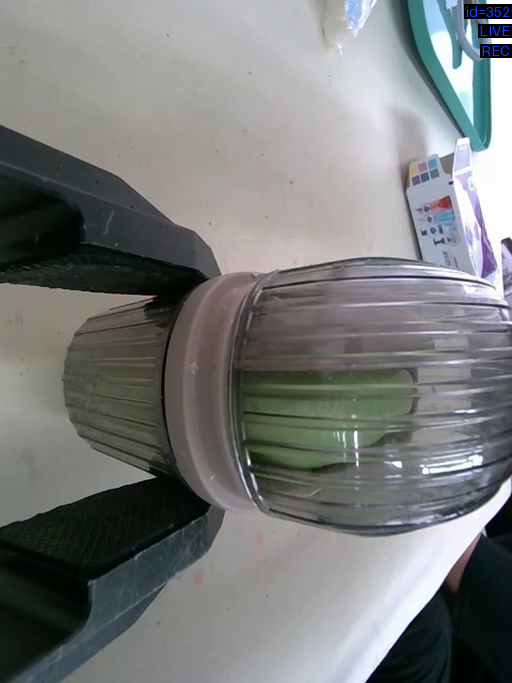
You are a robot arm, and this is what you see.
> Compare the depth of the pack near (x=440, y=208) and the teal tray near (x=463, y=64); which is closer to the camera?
The pack
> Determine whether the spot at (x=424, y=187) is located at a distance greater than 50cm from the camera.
No
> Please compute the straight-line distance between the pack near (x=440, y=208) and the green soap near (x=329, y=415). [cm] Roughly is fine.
30cm
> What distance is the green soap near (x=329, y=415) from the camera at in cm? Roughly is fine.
6cm
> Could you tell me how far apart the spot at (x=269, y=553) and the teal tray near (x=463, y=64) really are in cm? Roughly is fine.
49cm
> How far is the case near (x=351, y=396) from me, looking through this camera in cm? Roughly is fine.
6cm
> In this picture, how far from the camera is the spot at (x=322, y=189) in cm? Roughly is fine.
23cm
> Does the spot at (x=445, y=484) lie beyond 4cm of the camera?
Yes
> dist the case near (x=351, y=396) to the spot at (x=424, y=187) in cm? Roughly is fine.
30cm
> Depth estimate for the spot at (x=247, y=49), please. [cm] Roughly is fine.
19cm
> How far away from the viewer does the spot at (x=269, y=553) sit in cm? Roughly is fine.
19cm
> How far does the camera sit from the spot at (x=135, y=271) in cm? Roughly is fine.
7cm
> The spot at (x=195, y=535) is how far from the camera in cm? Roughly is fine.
7cm
